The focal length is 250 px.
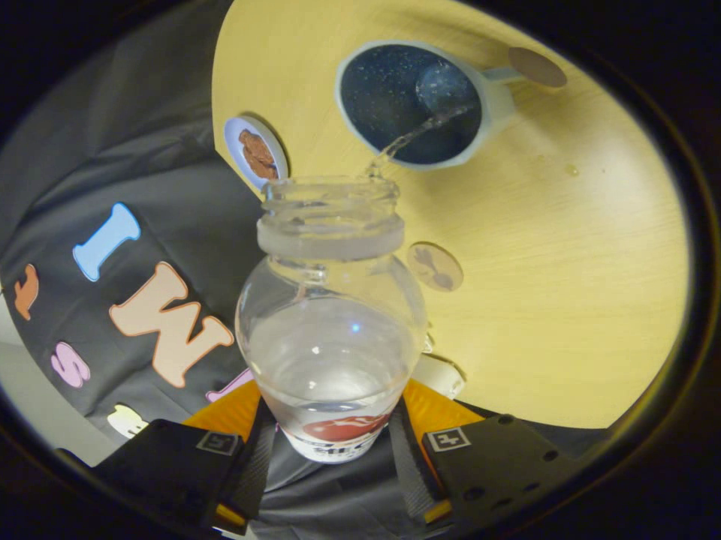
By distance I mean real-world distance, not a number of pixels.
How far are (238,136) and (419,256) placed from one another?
1.447ft

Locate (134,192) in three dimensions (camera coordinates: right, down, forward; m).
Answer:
(-0.727, -0.313, 0.508)

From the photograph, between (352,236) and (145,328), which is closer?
(352,236)

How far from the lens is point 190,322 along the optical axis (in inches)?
23.04

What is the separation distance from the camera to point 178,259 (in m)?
0.588

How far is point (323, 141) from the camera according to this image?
0.993ft

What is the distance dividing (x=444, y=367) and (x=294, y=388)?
44.7cm

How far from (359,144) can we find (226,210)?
1.882 ft

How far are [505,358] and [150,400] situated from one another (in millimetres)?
1011

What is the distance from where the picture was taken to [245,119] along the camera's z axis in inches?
12.15

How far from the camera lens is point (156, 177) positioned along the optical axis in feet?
1.786

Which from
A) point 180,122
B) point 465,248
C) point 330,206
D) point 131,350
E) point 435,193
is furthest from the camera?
point 180,122

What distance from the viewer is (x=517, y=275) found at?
24.5cm

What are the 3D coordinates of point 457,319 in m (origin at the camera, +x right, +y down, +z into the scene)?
(0.175, 0.100, 0.410)

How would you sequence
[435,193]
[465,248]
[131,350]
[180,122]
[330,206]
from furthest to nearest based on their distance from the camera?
[180,122]
[131,350]
[465,248]
[435,193]
[330,206]

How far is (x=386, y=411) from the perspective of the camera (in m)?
0.084

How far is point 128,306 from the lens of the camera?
0.491 meters

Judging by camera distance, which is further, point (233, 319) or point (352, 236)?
point (233, 319)

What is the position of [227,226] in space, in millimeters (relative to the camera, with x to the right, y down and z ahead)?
(-404, -160, 664)

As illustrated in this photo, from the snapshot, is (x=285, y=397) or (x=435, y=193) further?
(x=435, y=193)

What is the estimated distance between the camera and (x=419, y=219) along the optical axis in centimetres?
30.9

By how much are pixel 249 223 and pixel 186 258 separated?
235 millimetres

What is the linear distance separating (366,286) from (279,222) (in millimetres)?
33
